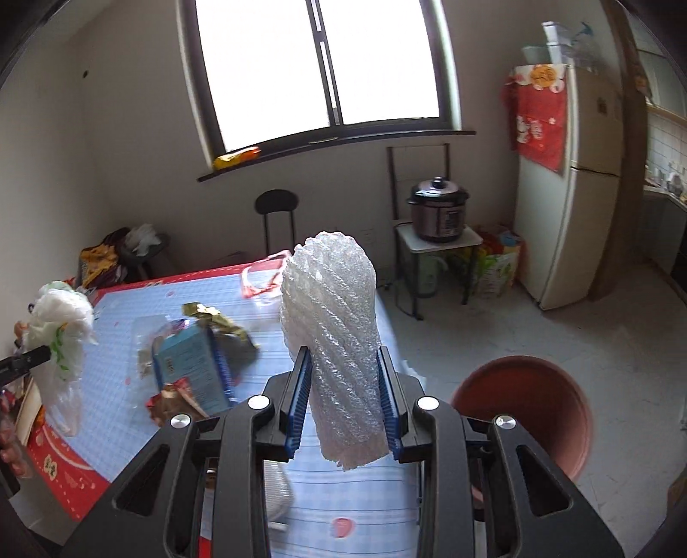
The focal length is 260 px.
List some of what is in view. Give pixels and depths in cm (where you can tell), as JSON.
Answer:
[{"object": "cooker", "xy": [438, 210], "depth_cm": 109.4}, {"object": "fridge", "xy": [567, 192]}, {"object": "gold wrapper", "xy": [215, 317], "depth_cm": 39.1}, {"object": "blue carton", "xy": [193, 368], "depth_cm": 35.3}, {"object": "clear plastic tray", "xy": [262, 278]}, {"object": "white foam net sleeve", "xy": [330, 300]}]

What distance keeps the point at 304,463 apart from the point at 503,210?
181.9 centimetres

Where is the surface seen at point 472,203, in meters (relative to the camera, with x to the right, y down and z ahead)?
(0.826, -0.522, 1.475)

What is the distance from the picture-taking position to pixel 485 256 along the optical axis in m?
1.324

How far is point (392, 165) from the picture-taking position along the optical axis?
1.326 meters

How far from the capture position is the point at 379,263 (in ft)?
5.621

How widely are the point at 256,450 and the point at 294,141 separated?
5.028 ft

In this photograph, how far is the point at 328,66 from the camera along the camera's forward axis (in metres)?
1.075

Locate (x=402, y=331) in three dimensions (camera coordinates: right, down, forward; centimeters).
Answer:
(32.7, 24.7, 138.3)

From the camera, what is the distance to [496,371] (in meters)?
0.366

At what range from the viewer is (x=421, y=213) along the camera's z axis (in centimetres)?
116.9

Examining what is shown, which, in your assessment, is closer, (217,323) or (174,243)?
(217,323)

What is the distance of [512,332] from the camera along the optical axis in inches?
47.47

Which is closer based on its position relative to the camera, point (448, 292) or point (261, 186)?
point (261, 186)

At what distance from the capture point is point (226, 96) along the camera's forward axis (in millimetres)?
1102

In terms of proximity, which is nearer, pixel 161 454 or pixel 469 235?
pixel 161 454

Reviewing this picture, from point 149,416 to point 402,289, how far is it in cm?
151.1

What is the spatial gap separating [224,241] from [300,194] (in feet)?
1.796
